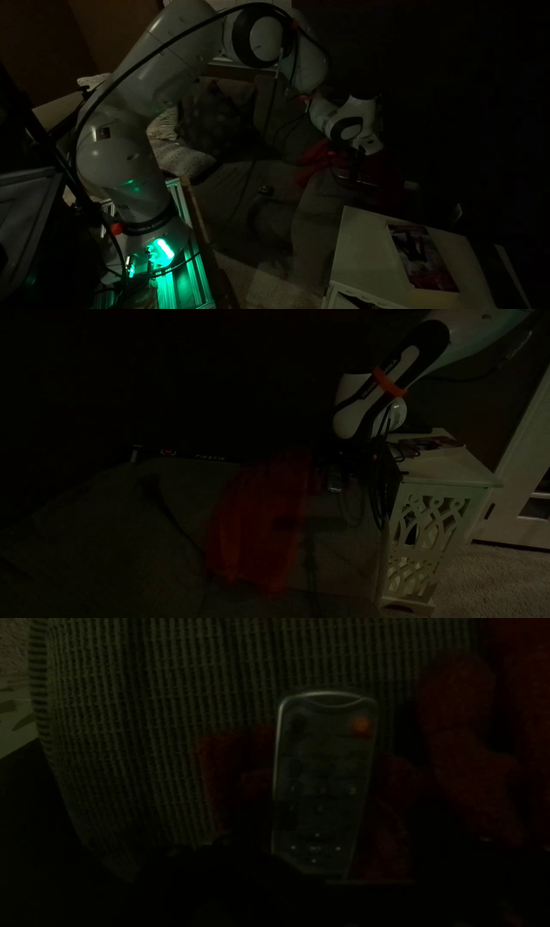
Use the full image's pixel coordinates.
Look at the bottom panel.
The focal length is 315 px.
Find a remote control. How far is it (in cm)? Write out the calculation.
Pixel: (322, 768)
Opposite edges: (272, 780), (369, 786)
Size in pixels = √((369 - 272)² + (786 - 780)²) = 97 px
Physical size ≈ 4.9 cm
Depth = focal length · physical size / size in pixels = 315 · 4.9 / 97 = 15.9 cm
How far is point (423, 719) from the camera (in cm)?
15.8
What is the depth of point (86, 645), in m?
0.17
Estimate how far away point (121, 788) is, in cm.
18.5
